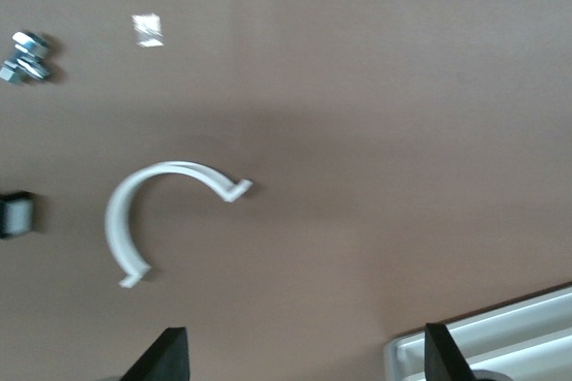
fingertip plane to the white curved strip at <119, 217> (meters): 0.30
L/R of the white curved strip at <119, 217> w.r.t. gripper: left
